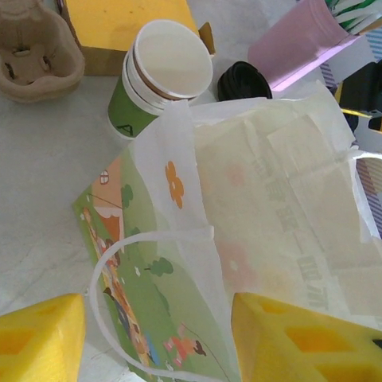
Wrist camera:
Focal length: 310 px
Query: from the fingertips, is the tray at (60, 64) under 20 centimetres away
(1) Yes (2) No
Result: (2)
